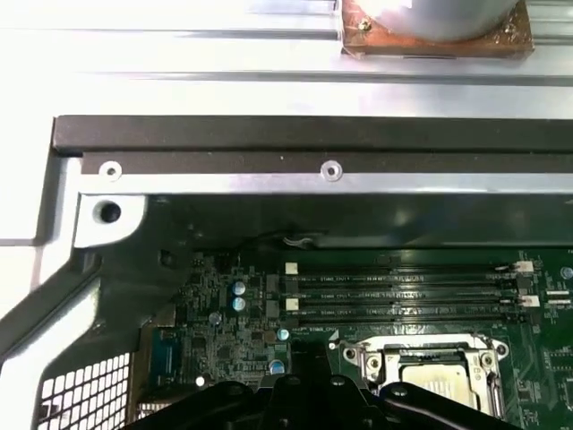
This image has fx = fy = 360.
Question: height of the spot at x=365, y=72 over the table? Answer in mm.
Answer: 0 mm.

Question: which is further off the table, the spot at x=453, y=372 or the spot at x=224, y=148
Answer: The spot at x=224, y=148.

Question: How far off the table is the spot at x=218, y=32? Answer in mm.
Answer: 0 mm.

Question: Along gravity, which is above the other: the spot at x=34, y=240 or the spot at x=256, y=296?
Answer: The spot at x=34, y=240.

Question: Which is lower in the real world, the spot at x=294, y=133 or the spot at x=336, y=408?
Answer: The spot at x=336, y=408.

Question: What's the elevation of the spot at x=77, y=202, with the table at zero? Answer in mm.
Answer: 171 mm.

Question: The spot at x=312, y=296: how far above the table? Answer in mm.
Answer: 26 mm.

